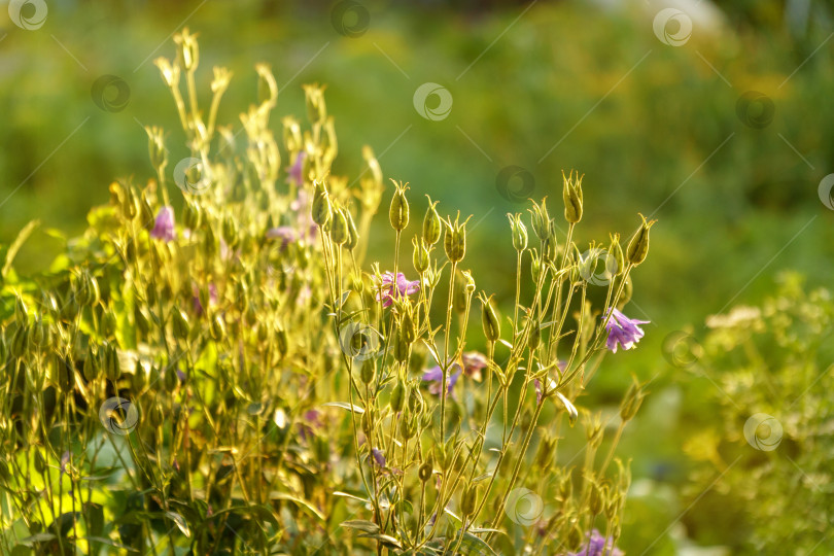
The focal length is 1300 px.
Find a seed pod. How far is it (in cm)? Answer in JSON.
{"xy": [639, 243], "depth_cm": 64.9}
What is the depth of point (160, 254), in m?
0.80
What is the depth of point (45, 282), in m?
0.86
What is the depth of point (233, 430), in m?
0.80
